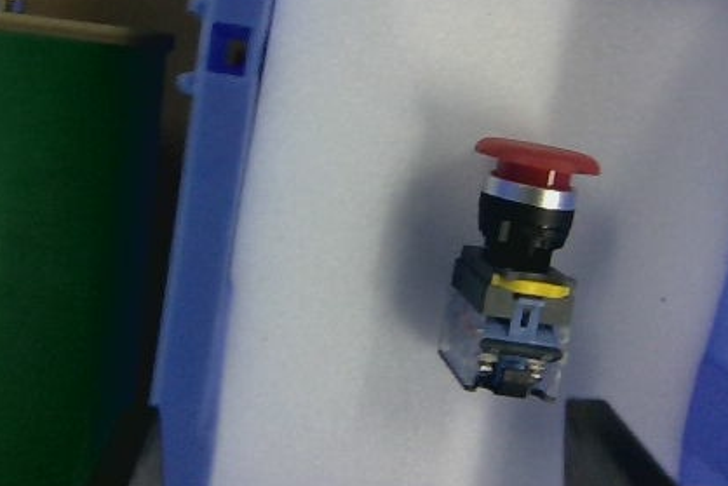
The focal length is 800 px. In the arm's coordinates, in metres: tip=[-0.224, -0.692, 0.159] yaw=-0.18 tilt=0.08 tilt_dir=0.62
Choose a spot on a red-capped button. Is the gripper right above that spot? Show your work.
Red-capped button: at (526, 162)
Going straight down, the gripper lands at: (316, 290)
Gap right in the image ≈ 0.065 m
Gap up in the image ≈ 0.047 m
Image right, in the arm's axes = (cos(yaw), sin(yaw)) = (cos(-0.18), sin(-0.18)) = (0.984, -0.179)
Image up, in the arm's axes = (-sin(yaw), cos(yaw)) = (0.179, 0.984)
Move = gap right · image right + gap up · image up = 0.065 · (0.984, -0.179) + 0.047 · (0.179, 0.984) = (0.072, 0.035) m
New position = tip + move = (-0.224, -0.692) + (0.072, 0.035) = (-0.152, -0.657) m
Length of the move = √(0.072² + 0.035²) = 0.080 m
Lined up (within 0.02 m)? 0.080 ≥ 0.02, so no
